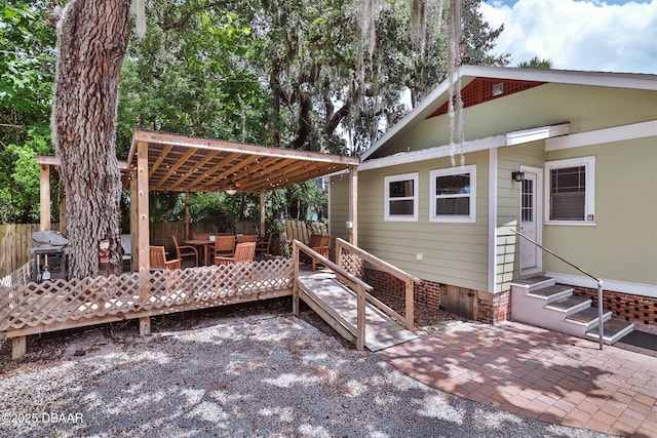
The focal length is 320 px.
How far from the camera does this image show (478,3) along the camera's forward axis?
14.2 m

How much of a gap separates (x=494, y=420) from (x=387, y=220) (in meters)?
5.13

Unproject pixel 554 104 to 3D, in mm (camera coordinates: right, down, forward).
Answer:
(4444, -2257, 6219)

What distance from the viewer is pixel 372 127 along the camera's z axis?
14.0 m

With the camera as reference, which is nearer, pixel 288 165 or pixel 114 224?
pixel 114 224

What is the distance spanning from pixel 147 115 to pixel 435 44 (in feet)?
34.4

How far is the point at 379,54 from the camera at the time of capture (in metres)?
11.0

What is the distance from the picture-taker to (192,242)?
8.11m

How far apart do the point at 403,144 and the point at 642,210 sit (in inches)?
202

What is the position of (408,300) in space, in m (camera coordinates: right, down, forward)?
(1.28, 1.30, 5.09)

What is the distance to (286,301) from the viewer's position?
6785 millimetres

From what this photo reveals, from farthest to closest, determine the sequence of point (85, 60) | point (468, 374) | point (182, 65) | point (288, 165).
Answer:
point (182, 65), point (288, 165), point (85, 60), point (468, 374)

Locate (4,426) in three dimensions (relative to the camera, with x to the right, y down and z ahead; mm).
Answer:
(-2844, 1821, 2781)

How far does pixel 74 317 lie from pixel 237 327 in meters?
2.23

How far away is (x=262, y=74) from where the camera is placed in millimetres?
12656

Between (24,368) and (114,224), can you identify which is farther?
(114,224)

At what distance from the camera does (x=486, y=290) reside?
565 centimetres

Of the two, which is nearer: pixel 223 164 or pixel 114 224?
pixel 114 224

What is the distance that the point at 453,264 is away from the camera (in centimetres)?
621

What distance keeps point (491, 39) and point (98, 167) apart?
16828 mm

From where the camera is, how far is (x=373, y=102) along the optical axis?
1320 centimetres

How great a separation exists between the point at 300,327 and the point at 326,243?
3529 mm

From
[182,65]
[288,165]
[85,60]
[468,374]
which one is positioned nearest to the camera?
[468,374]
